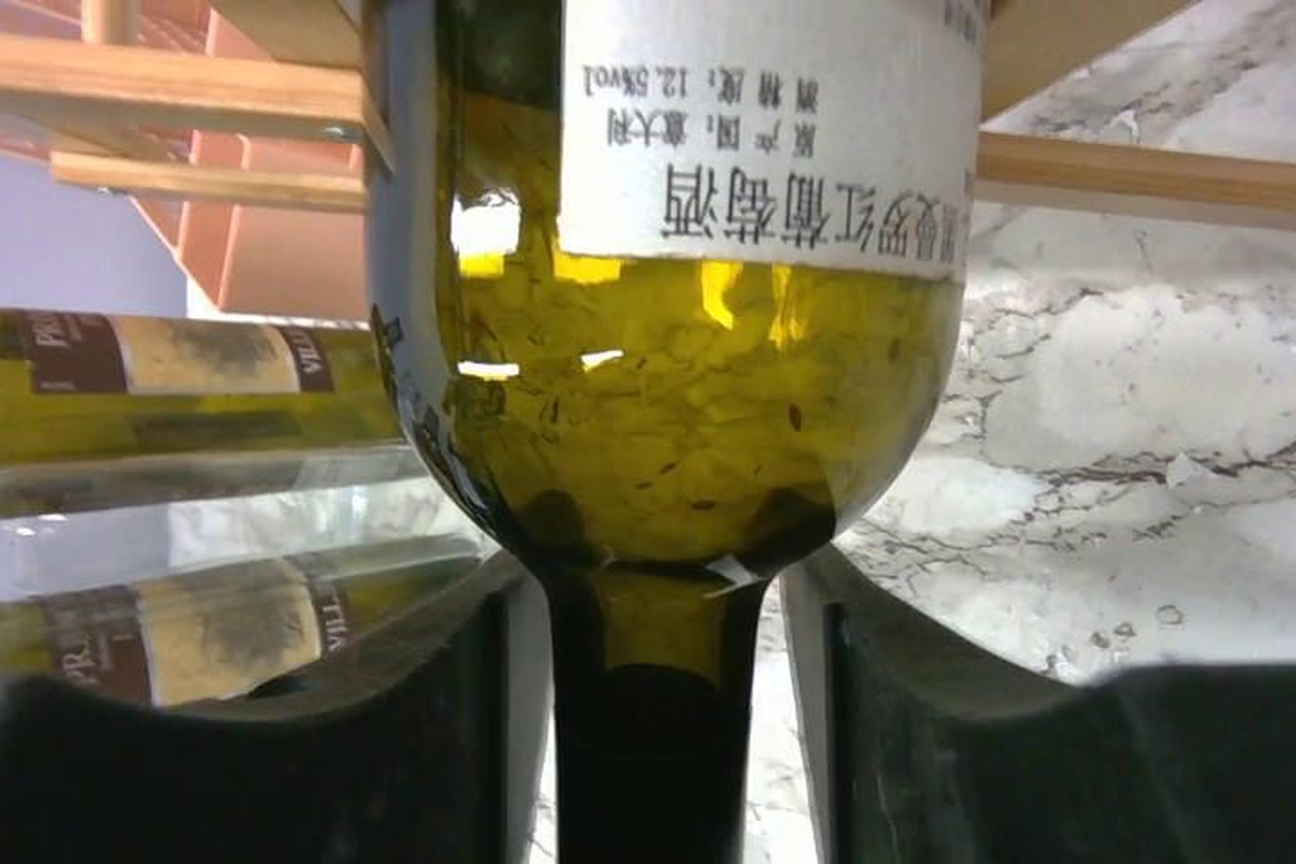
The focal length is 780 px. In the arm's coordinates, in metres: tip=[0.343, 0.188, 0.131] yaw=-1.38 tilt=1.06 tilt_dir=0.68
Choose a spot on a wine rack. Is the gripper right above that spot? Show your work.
Wine rack: pixel (119, 89)
Spot straight below the gripper: (935, 500)
Error right in the image ≈ -0.056 m
Error up in the image ≈ 0.078 m
Image right, in the arm's axes = (cos(yaw), sin(yaw)) = (cos(-1.38), sin(-1.38)) = (0.190, -0.982)
Image up, in the arm's axes = (-sin(yaw), cos(yaw)) = (0.982, 0.190)
Move = error right * image right + error up * image up = -0.056 * (0.190, -0.982) + 0.078 * (0.982, 0.190) = (0.066, 0.070) m
Goal = tip + move = (0.343, 0.188) + (0.066, 0.070) = (0.409, 0.258) m
Distance to move = sqrt(0.066^2 + 0.070^2) = 0.096 m
Lined up (within 0.02 m)? 0.096 >= 0.02, so no
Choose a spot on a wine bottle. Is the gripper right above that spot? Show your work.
Wine bottle: pixel (78, 387)
Spot straight below the gripper: (935, 500)
Error right in the image ≈ -0.234 m
Error up in the image ≈ 0.039 m
Image right, in the arm's axes = (cos(yaw), sin(yaw)) = (cos(-1.38), sin(-1.38)) = (0.190, -0.982)
Image up, in the arm's axes = (-sin(yaw), cos(yaw)) = (0.982, 0.190)
Move = error right * image right + error up * image up = -0.234 * (0.190, -0.982) + 0.039 * (0.982, 0.190) = (-0.006, 0.237) m
Goal = tip + move = (0.343, 0.188) + (-0.006, 0.237) = (0.337, 0.425) m
Distance to move = sqrt((-0.006)^2 + 0.237^2) = 0.237 m
Lined up (within 0.02 m)? 0.237 >= 0.02, so no
